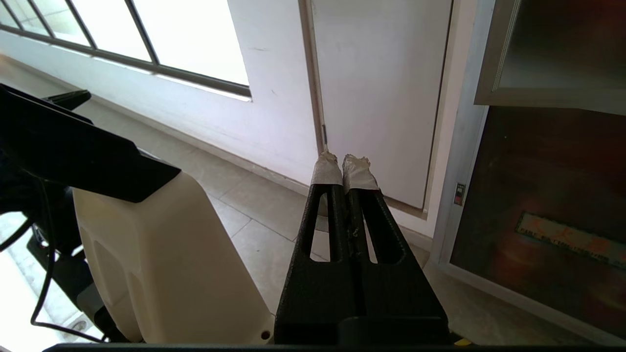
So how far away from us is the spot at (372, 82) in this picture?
Maybe 119 cm.

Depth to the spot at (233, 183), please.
About 202 cm from the camera.

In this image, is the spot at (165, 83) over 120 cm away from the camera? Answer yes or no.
yes

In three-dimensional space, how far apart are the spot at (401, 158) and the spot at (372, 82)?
That's roughly 33 cm.

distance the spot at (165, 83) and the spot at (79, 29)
Best guess: 120 cm.

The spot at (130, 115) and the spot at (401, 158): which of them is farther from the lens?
The spot at (130, 115) sits farther back.

